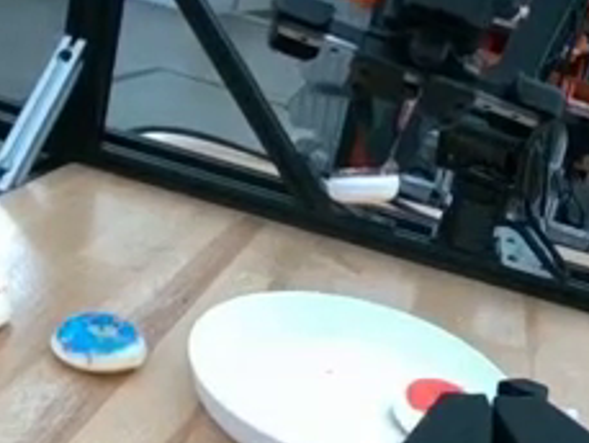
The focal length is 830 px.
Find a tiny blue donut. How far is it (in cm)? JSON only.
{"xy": [101, 343], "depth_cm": 44.6}
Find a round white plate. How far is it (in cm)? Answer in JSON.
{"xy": [307, 359], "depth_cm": 49.3}
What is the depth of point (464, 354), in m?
0.533
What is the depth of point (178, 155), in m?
0.757
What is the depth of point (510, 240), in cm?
75.3
